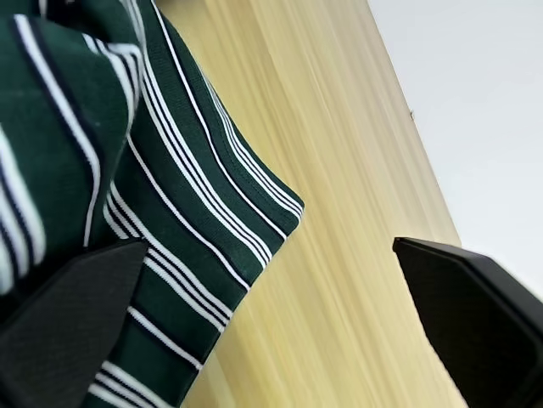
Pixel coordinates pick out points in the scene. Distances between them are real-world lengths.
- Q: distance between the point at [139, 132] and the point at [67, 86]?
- 3.1 centimetres
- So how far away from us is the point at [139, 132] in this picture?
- 10.6 centimetres
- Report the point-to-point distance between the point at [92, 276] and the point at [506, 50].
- 66.9 centimetres
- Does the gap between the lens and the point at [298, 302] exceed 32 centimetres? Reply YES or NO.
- NO
